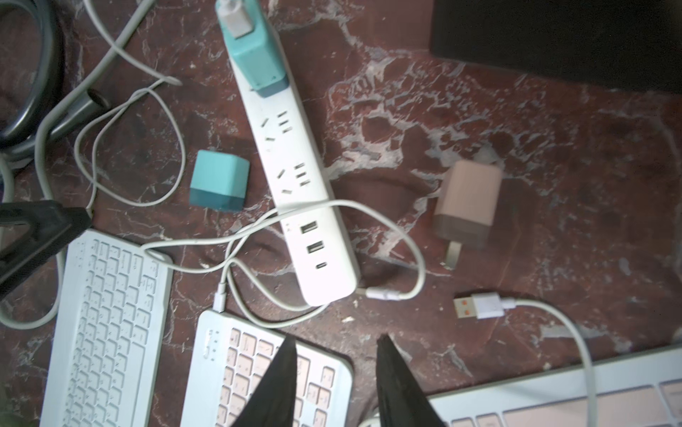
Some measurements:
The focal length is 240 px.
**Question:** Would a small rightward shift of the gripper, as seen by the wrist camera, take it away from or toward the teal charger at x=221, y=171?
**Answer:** away from

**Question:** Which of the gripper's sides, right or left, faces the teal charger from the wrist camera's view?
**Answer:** left

